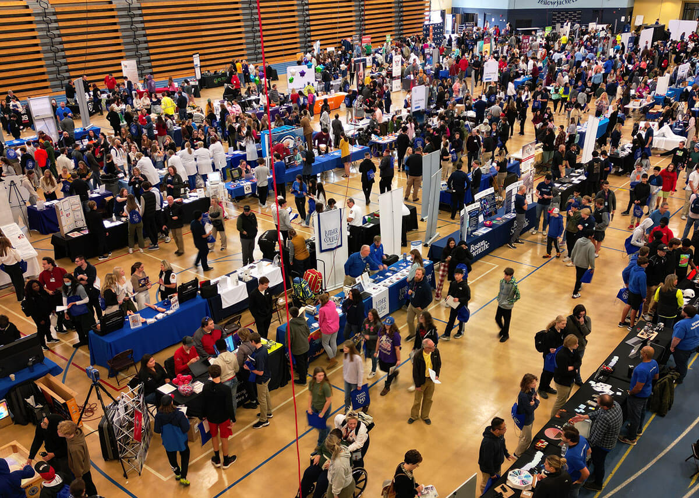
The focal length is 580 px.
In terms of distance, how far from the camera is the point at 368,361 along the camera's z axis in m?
9.22

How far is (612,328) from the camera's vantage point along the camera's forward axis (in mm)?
9945

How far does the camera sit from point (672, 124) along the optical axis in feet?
63.0

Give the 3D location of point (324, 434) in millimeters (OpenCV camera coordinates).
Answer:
(-309, 2316, 7172)

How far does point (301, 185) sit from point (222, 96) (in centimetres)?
1764

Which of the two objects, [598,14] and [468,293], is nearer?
[468,293]

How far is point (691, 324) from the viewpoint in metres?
8.00

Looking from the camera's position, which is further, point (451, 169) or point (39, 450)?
point (451, 169)

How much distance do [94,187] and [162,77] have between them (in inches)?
751

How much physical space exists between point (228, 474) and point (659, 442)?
18.2 ft

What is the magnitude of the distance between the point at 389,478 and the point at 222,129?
655 inches

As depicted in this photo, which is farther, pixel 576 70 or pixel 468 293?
pixel 576 70

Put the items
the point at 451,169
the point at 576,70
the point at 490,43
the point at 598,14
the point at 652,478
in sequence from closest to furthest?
the point at 652,478 < the point at 451,169 < the point at 576,70 < the point at 490,43 < the point at 598,14

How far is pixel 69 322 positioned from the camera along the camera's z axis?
10367 mm

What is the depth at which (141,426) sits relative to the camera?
7.30 meters

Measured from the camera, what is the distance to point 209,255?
13.0 metres

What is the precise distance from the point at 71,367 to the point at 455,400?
20.2 ft

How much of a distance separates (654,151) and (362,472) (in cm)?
1733

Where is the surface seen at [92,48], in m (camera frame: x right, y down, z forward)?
(-13.22, -10.33, 29.58)

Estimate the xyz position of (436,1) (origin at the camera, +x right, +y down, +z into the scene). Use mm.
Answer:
(8035, -22995, 53438)

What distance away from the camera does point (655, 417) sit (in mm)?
7922

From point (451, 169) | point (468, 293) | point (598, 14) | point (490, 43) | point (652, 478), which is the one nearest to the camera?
point (652, 478)

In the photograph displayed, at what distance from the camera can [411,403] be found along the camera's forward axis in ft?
27.4
